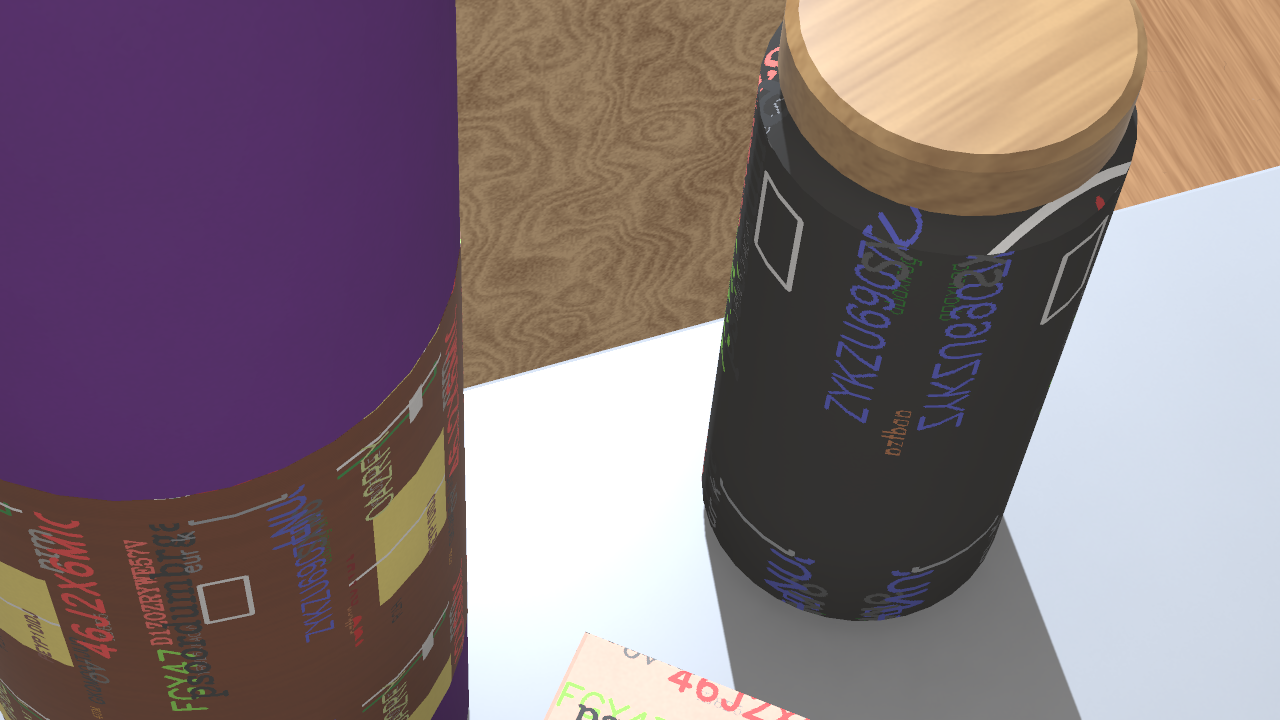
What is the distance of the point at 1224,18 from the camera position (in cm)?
152.6

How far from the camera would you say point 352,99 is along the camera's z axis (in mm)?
270

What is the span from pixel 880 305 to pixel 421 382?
89 mm

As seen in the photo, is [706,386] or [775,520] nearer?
[775,520]

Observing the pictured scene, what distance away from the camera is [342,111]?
0.270m

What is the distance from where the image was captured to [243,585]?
1.114 ft

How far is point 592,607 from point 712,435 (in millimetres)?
45

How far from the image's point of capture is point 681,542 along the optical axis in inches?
19.41

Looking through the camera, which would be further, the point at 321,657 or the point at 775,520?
the point at 775,520

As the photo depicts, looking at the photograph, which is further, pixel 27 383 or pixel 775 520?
pixel 775 520

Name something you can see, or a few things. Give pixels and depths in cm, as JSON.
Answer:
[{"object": "jar", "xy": [908, 283], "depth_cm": 38.1}]

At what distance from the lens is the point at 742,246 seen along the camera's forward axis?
1.364 feet

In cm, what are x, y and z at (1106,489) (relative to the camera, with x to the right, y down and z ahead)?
(10.0, 2.8, 50.6)

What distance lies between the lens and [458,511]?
389mm

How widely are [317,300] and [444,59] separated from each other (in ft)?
0.111

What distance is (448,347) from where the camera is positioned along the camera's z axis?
0.344 meters

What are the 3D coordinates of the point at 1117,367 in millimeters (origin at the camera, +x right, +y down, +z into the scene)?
(106, 2, 523)

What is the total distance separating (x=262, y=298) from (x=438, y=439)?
7.4cm
